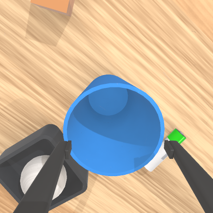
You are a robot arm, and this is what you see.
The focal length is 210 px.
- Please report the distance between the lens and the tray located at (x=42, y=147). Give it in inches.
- The camera is 11.4 in from the tray located at (x=42, y=147).
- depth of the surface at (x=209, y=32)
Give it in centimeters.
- Looks like 25.4 cm.
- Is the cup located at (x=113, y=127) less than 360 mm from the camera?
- Yep
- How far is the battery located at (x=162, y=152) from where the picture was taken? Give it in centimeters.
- Roughly 28.0 cm from the viewpoint.
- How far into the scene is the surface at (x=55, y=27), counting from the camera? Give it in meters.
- The depth is 0.246 m.
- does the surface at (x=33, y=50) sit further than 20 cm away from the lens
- Yep
